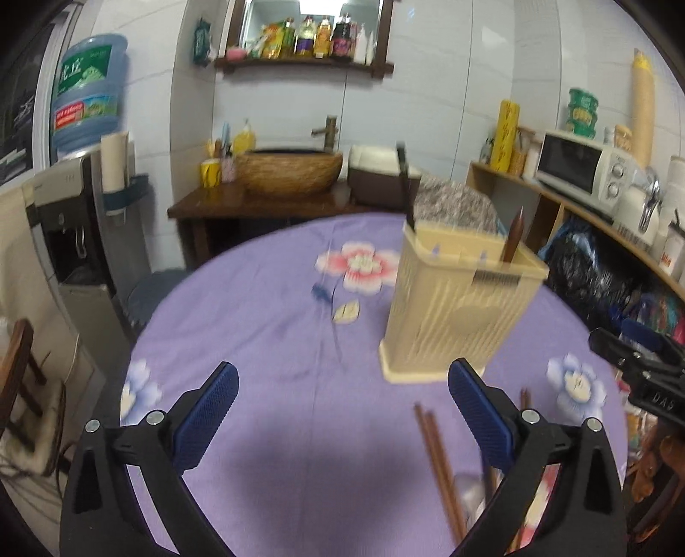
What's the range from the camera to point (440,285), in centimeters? 19.5 centimeters
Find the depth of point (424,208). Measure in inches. 32.6 inches
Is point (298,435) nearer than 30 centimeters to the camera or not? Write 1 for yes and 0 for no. 1
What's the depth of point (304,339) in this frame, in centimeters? 30.9 centimeters
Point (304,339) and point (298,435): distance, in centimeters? 12.4 centimeters
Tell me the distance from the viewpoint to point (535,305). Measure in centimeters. 41.7 centimeters
